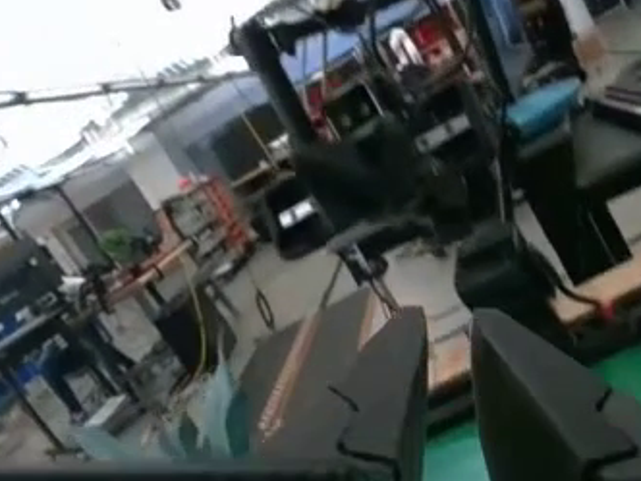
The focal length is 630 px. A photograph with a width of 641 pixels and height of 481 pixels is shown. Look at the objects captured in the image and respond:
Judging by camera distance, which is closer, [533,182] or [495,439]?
[495,439]

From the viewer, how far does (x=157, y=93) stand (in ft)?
17.319

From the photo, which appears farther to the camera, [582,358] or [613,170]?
[613,170]

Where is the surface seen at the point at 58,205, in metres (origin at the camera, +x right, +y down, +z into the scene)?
(-2.066, -0.283, 5.253)

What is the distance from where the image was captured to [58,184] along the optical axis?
5278 millimetres

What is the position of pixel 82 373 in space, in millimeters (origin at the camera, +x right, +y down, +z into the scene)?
(-1651, 932, 4622)

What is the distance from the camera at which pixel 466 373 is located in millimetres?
692

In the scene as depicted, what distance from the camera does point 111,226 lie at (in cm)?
528.8

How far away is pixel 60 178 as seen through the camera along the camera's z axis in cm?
528.8

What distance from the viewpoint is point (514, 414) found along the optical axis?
0.262ft

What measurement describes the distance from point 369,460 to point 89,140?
560.5cm

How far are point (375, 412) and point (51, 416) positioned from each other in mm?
5002

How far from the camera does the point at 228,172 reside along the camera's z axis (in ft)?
17.778

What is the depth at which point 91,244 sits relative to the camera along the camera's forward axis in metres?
5.275

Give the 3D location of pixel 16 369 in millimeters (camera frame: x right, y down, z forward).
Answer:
(-2036, 872, 4502)

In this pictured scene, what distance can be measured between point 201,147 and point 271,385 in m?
2.593

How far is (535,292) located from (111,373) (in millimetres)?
4449

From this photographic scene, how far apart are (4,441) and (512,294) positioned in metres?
5.210

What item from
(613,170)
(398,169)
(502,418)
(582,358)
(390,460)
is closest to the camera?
(390,460)

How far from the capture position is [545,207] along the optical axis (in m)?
0.881

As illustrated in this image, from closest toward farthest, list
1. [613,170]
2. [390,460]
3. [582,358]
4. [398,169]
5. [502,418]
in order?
[390,460], [502,418], [398,169], [582,358], [613,170]
